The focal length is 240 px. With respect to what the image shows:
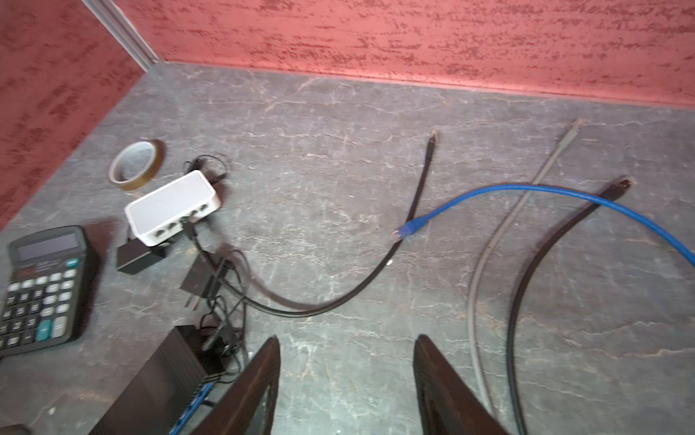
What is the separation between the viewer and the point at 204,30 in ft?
1.654

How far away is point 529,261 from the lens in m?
0.262

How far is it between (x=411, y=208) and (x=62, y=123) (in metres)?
0.735

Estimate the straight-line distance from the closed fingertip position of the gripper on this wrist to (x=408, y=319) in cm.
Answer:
18.7

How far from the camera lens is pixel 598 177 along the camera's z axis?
28.6 cm

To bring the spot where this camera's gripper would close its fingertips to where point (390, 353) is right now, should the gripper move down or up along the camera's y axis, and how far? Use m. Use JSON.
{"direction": "down", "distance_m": 0.085}

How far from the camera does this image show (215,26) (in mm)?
485

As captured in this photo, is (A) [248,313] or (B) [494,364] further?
(A) [248,313]

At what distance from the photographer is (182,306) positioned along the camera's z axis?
1.016ft

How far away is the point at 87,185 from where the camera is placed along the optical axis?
442 millimetres

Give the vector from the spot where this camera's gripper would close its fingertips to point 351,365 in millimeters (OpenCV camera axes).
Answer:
(10, 97, 155)

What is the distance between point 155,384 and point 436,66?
0.533 meters

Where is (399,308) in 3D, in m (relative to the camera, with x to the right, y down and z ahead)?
(0.060, 0.099, 0.265)

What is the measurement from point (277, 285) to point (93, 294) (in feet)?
0.893

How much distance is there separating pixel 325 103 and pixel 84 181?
1.522 feet

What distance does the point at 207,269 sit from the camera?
0.298m

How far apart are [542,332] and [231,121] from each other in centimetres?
52.0

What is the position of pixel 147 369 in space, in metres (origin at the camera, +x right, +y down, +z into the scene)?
(-0.201, 0.153, 0.251)

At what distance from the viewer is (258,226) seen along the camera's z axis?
1.117 ft

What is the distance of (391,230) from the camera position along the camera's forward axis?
305 millimetres

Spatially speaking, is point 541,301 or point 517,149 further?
point 517,149

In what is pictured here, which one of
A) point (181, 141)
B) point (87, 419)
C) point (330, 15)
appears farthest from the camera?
point (181, 141)

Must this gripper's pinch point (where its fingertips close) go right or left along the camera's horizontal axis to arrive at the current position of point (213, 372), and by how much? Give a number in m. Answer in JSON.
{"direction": "left", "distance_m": 0.129}

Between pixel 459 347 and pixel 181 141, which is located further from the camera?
pixel 181 141

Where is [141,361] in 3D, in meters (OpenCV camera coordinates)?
(-0.239, 0.167, 0.289)

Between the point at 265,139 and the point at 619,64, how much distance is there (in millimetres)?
499

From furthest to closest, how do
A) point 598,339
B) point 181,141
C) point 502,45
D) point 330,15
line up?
point 181,141 → point 330,15 → point 502,45 → point 598,339
